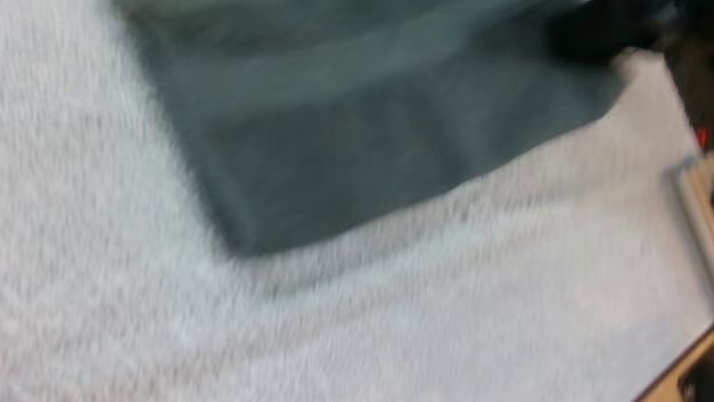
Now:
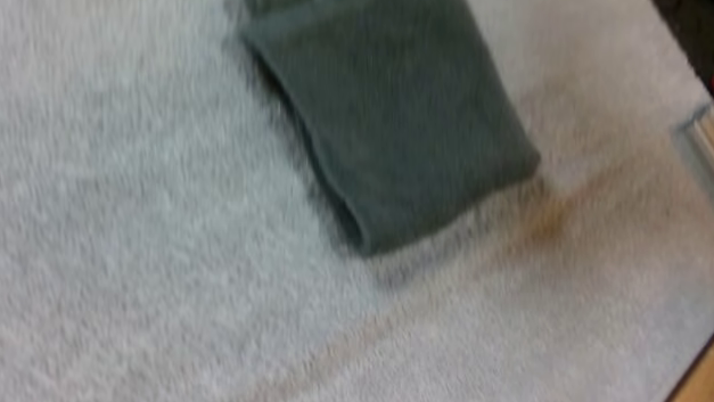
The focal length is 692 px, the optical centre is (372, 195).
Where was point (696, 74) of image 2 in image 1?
[689, 125]
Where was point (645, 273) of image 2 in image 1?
[611, 302]
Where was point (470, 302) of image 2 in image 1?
[446, 297]
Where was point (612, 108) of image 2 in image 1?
[608, 140]
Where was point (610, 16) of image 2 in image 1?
hidden
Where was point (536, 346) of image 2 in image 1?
[500, 351]
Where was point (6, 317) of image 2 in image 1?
out of view
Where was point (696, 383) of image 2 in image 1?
out of view
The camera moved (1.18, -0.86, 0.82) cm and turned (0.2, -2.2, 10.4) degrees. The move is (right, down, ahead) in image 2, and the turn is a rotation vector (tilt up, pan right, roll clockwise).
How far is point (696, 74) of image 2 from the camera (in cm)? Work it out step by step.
Match in image 1: (689, 125)
Lens distortion: small
With the camera's turn undone = (689, 125) rotated by (-0.2, 2.2, -10.4) degrees = (703, 67)
Shift in x = 703 - 696 = 7 px, too small to triangulate
Depth: about 55.5 cm
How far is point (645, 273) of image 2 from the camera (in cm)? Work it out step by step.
Match in image 1: (611, 302)
Lens distortion: small
With the camera's turn undone = (611, 302) rotated by (-0.2, 2.2, -10.4) degrees = (657, 258)
Shift in y = 258 - 273 = -15 px
Pixels from centre = 258 - 195 = 63 px
Depth = (focal length * move down - pixels from centre * move ahead) / shift = (692 * (-0.86) - 63 * 0.82) / (-15) = (-595.12 - 51.66) / (-15) = -646.78 / (-15) = 43.1 cm
